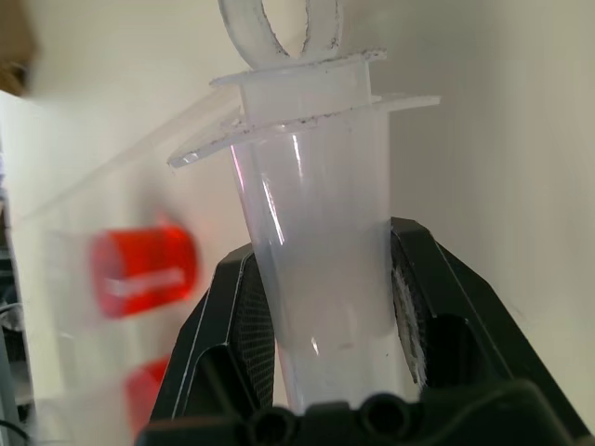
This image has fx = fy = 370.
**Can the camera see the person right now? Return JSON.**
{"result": false}

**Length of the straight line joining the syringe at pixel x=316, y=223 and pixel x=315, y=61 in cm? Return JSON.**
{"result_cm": 3.1}

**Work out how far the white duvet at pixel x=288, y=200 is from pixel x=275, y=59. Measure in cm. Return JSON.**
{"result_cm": null}

